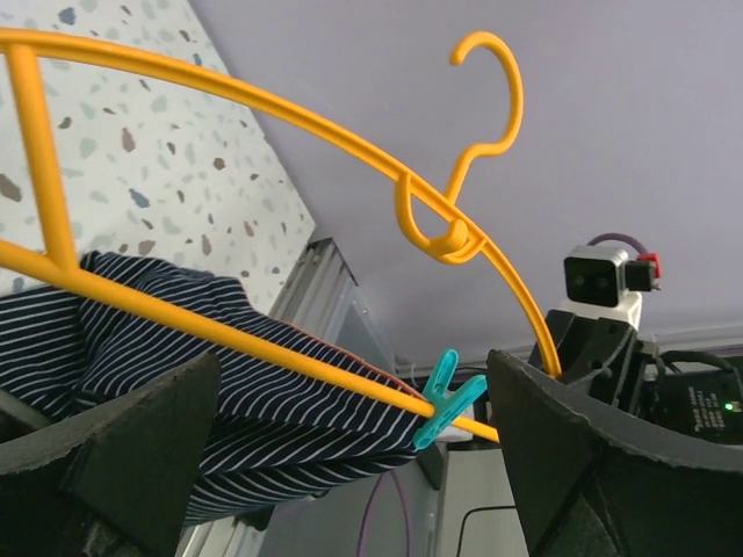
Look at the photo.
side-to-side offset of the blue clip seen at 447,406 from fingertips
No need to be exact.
right by 0.04 m
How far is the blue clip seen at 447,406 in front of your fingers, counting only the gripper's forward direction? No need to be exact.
approximately 0.02 m
